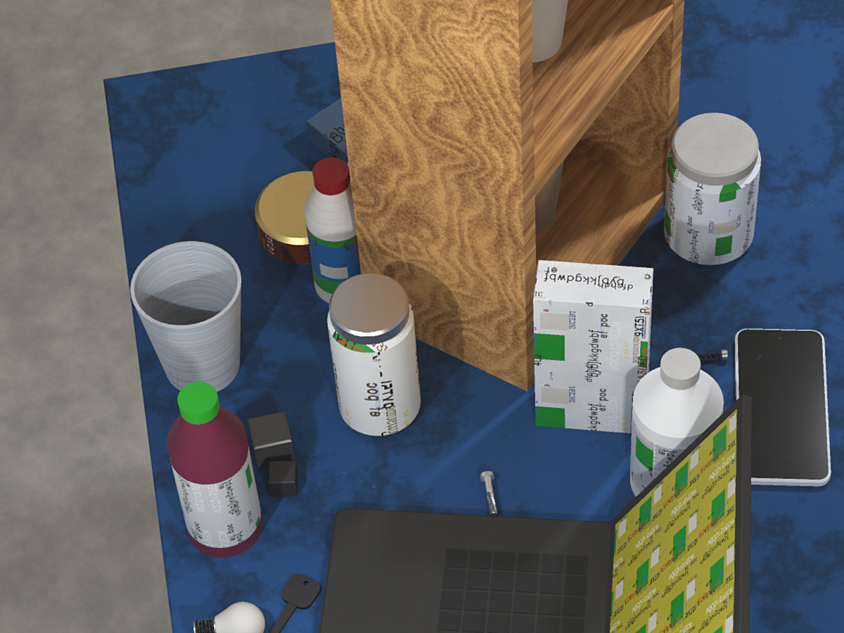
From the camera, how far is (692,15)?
2210mm

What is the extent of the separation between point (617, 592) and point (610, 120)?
1.467 ft

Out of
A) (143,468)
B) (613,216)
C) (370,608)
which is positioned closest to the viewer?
(370,608)

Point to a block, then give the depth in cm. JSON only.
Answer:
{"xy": [271, 439], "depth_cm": 189.8}

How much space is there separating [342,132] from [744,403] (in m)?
0.56

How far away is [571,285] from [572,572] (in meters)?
0.23

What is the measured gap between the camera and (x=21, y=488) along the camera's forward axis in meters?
2.91

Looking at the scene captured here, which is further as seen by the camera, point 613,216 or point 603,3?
point 613,216

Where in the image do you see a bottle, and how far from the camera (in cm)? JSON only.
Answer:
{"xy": [670, 413], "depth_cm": 177.9}

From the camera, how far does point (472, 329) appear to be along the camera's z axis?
76.01 inches

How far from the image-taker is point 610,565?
182.8 cm

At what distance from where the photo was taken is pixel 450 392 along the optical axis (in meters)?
1.96

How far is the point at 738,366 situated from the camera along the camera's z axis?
194.7cm

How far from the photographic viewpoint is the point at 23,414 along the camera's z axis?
297.7 centimetres

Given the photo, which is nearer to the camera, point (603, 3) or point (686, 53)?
point (603, 3)

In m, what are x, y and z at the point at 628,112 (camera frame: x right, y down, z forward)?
(0.177, -0.175, 2.007)

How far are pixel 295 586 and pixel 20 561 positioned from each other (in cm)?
107.4

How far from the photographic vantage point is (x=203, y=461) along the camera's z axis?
176.6 centimetres

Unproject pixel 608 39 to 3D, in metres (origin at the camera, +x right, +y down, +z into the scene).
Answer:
(0.148, -0.220, 1.853)
